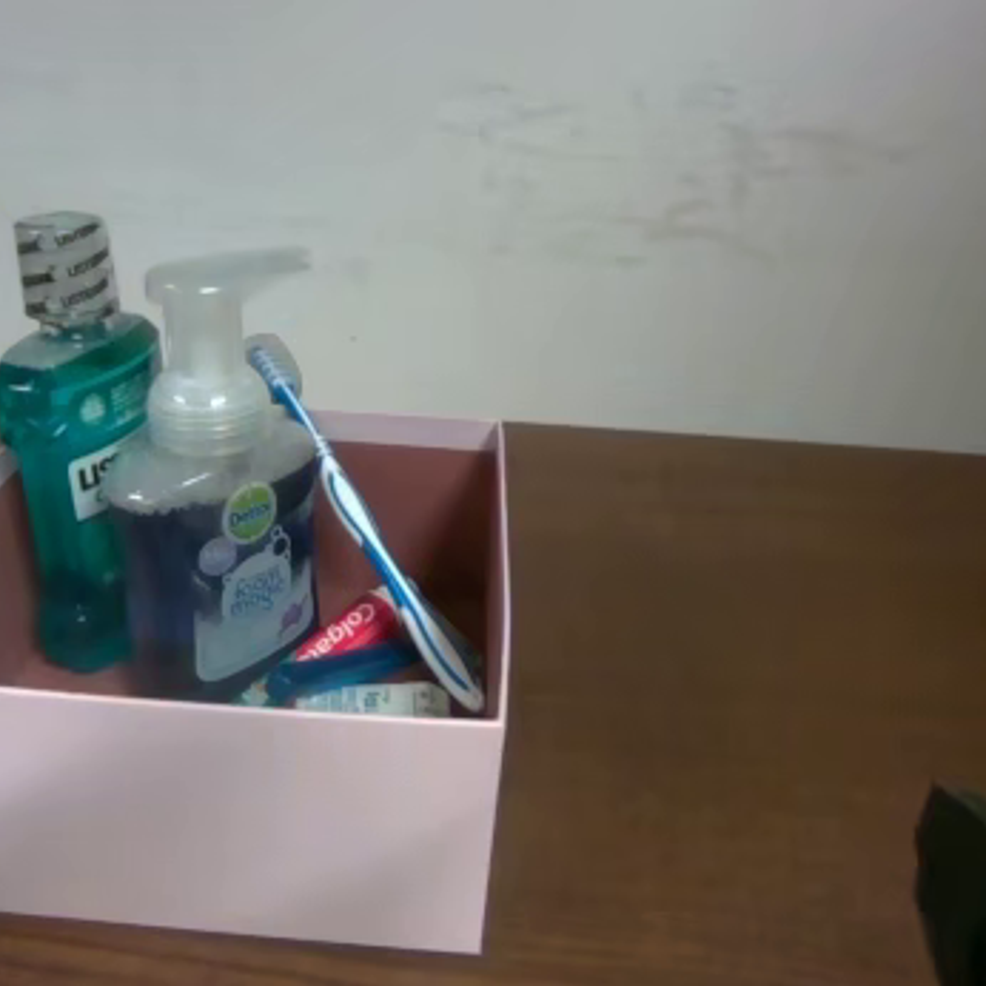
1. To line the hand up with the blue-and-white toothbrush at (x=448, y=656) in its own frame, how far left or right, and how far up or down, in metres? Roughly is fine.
right: 0.01 / down: 0.12
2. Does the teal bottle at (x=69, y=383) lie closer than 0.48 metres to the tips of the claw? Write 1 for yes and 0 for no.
1
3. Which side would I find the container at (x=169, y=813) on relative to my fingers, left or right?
left
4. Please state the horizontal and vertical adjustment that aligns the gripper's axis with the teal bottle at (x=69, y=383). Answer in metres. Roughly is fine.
left: 0.12 / down: 0.02
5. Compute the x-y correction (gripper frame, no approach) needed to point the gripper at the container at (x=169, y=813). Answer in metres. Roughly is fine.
left: 0.07 / down: 0.11
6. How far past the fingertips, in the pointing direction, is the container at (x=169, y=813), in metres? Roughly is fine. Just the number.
0.12
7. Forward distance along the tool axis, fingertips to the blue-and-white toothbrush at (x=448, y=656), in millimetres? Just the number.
221
